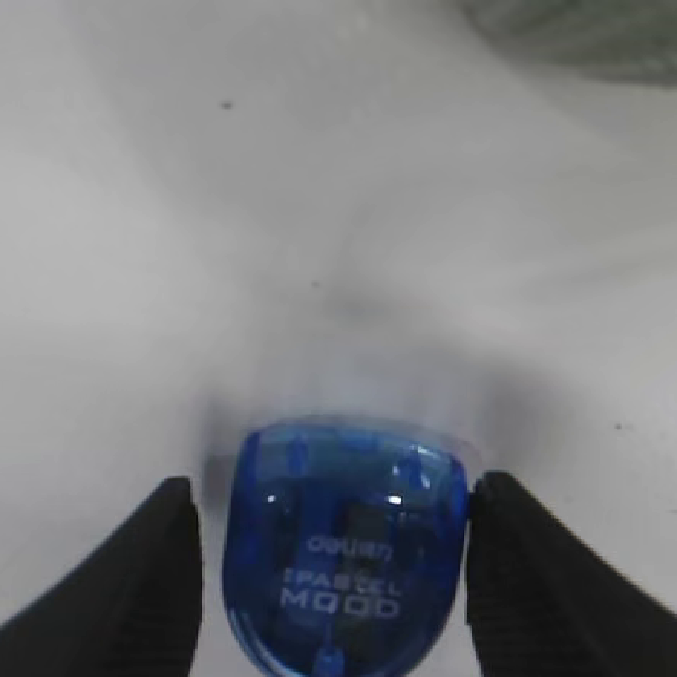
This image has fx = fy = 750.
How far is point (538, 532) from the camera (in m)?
0.096
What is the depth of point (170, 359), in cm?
12.7
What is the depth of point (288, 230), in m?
0.124
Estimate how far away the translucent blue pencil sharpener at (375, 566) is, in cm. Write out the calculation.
True span ≈ 3.6 cm
Edges: (226, 546), (457, 578)
Span in the image = sqrt((457 - 226)^2 + (578 - 546)^2) = 233 px
Depth = focal length * true span / span in the image = 750 * 3.6 / 233 = 11.6 cm
